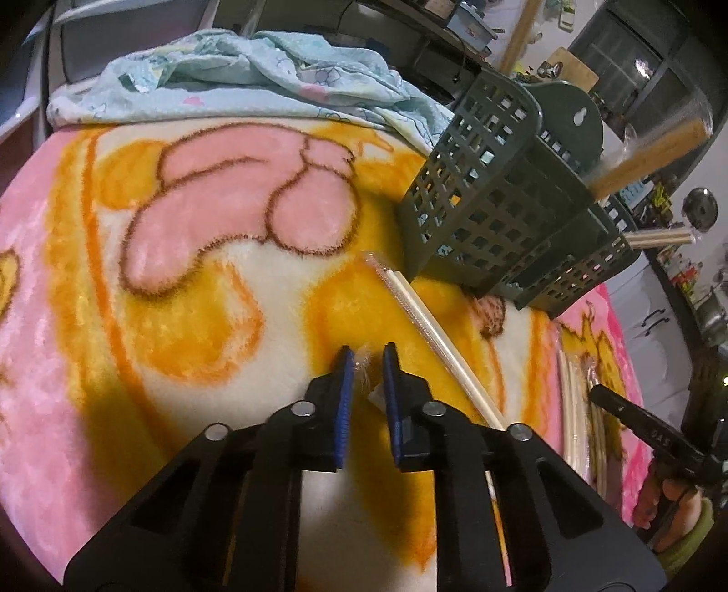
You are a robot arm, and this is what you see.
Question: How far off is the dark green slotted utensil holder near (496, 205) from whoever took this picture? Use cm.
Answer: Roughly 12.2 centimeters

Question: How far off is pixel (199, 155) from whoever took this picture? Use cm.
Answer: Roughly 14.5 centimeters

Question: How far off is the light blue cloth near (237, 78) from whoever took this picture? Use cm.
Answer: Roughly 19.7 centimeters

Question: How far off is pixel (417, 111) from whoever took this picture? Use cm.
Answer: Roughly 30.1 centimeters

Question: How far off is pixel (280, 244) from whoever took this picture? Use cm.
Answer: Roughly 13.6 centimeters

